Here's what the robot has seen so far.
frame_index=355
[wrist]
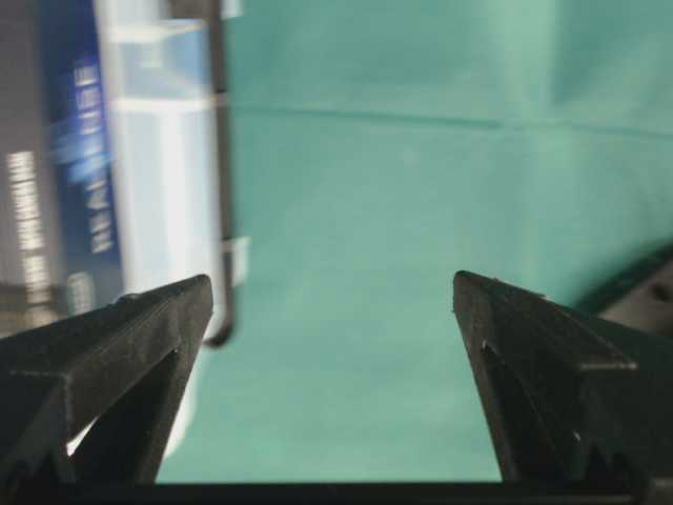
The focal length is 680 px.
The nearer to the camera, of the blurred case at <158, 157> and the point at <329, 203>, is the blurred case at <158, 157>.
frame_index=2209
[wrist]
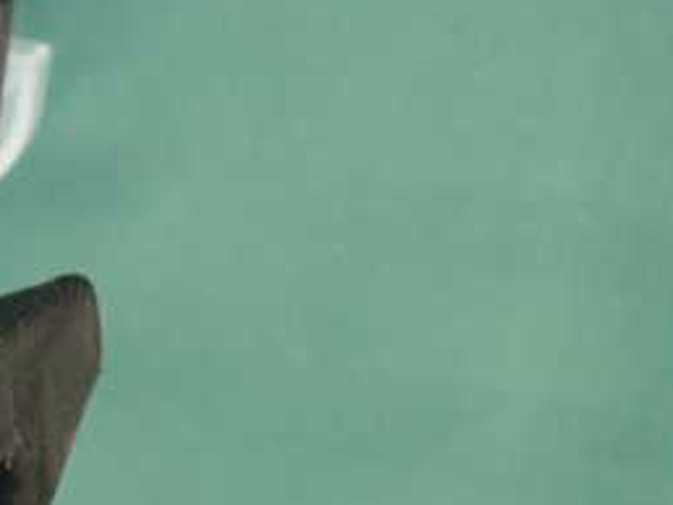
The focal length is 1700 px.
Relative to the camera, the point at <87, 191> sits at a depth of 15 inches.
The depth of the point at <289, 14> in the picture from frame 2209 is 14 inches.
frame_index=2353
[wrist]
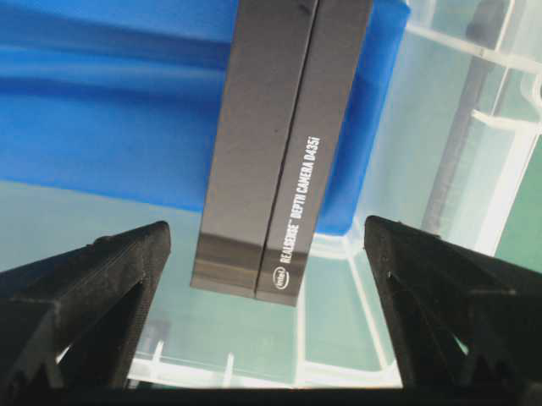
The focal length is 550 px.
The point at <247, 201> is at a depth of 10 inches.
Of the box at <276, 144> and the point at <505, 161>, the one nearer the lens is the point at <505, 161>.
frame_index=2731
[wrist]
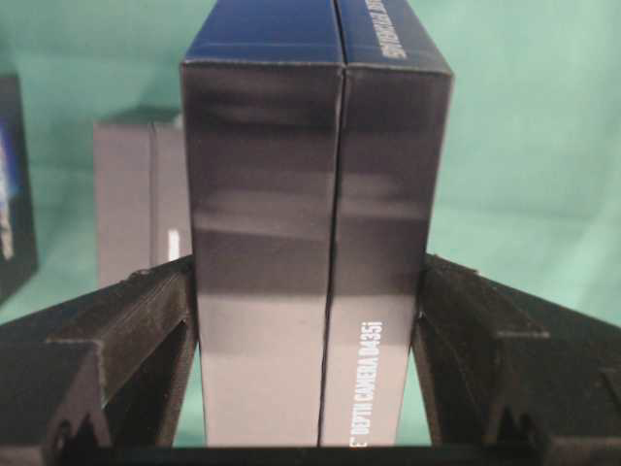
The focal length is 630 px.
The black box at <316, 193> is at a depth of 5 inches.
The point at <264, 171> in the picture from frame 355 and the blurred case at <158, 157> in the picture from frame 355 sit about 7 inches from each other.
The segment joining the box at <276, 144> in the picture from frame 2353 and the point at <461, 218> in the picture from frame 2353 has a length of 3 inches.
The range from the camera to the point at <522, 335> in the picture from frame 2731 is 4 inches.
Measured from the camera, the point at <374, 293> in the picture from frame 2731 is 5 inches away.
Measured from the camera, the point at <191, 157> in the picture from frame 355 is 8 inches away.
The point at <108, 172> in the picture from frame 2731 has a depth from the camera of 14 inches.
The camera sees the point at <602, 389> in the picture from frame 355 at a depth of 4 inches.
